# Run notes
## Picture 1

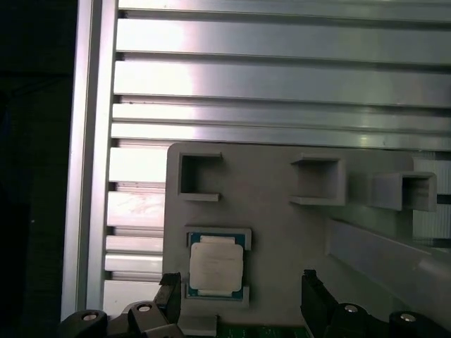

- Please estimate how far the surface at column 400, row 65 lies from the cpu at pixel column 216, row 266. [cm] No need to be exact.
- 24 centimeters
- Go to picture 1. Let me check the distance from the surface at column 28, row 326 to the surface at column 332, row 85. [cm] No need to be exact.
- 134 centimeters
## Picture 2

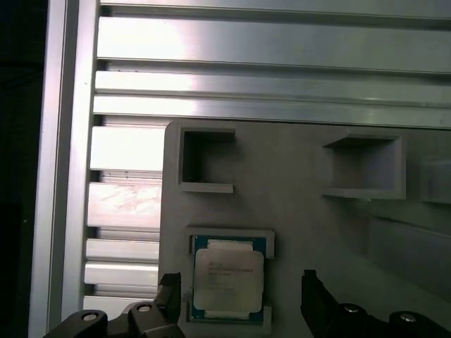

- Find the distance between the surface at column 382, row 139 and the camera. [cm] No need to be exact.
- 15 centimeters
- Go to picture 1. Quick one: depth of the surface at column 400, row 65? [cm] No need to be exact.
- 25 centimeters
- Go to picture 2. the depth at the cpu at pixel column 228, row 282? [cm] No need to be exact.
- 17 centimeters
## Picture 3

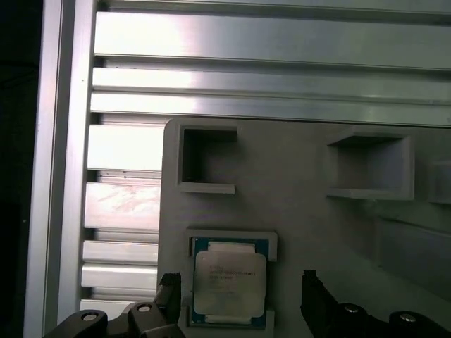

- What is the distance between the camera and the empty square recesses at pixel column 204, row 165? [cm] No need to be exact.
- 19 centimeters
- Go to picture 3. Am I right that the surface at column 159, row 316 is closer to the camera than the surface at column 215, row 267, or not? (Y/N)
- Y
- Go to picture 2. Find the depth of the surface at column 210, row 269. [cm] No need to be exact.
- 17 centimeters
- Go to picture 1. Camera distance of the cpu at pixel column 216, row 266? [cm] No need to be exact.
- 23 centimeters
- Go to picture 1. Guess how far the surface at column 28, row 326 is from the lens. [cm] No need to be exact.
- 105 centimeters
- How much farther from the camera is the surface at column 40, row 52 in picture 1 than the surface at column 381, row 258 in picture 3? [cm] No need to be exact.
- 90 centimeters
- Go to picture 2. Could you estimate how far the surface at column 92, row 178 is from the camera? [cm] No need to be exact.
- 20 centimeters
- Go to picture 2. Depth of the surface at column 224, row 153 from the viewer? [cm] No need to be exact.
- 19 centimeters
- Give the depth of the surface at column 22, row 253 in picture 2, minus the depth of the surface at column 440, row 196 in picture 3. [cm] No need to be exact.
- 83 centimeters
